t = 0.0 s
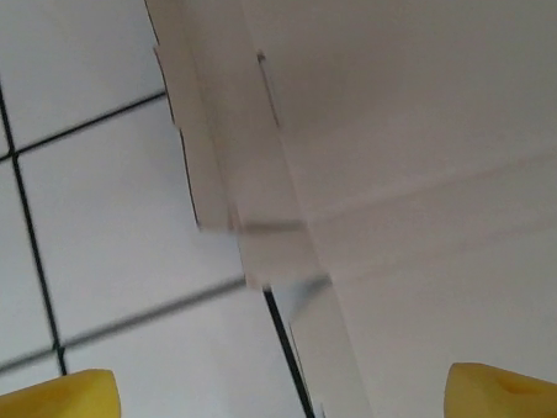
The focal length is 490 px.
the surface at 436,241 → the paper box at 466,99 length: 6.6 centimetres.
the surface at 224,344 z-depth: 21.1 centimetres.
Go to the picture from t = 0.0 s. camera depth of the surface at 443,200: 21.2 centimetres.
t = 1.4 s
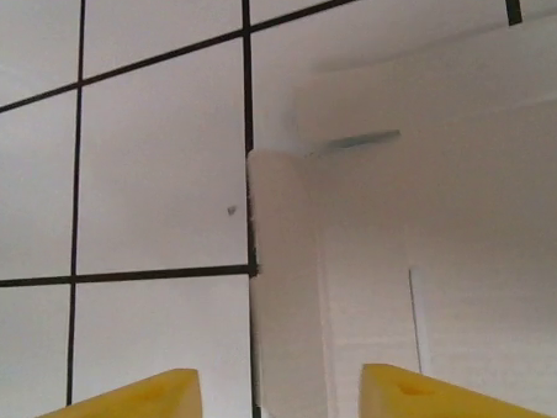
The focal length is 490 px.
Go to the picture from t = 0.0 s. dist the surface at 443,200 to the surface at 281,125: 8.0 centimetres.
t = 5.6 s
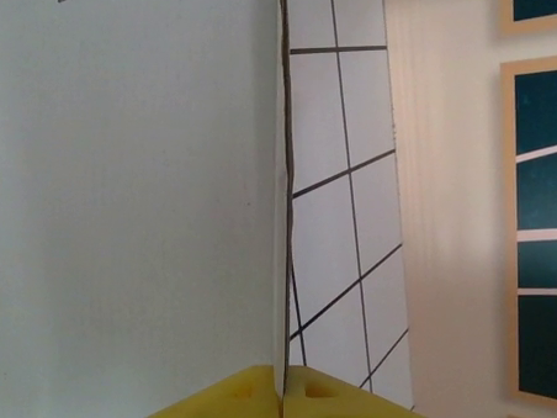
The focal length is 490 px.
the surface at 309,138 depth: 36.6 centimetres.
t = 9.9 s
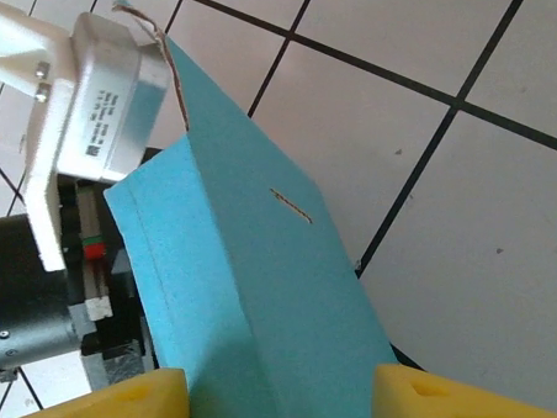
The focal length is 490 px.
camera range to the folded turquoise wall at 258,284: 10.0 centimetres.
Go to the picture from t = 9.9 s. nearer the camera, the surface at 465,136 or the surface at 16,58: The surface at 16,58.
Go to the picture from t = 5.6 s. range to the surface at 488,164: 44.7 centimetres.
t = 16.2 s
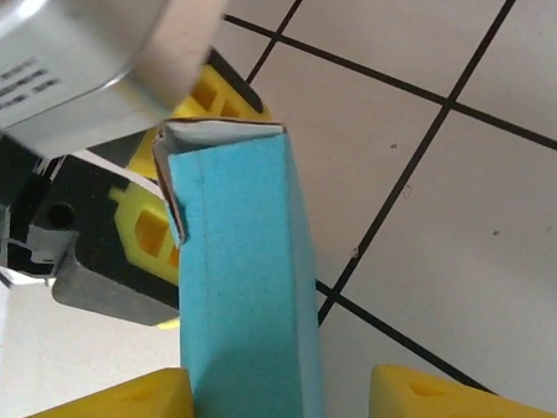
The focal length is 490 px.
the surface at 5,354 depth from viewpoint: 27.3 centimetres.
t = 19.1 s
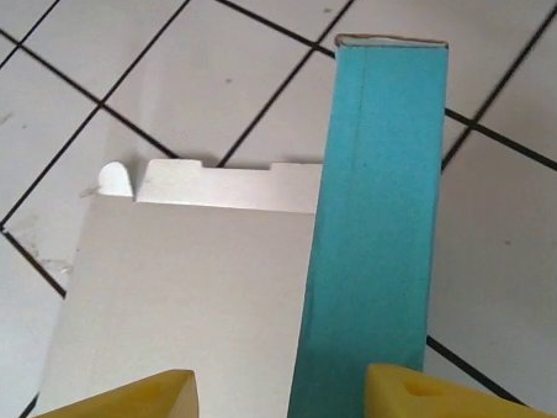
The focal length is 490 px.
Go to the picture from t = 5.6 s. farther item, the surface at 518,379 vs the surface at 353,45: The surface at 518,379.
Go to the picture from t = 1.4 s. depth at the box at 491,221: 15.3 centimetres.
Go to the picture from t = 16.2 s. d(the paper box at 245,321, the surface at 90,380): 19.3 centimetres.
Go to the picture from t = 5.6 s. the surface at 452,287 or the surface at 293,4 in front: The surface at 293,4.
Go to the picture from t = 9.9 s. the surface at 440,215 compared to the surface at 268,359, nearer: The surface at 268,359.
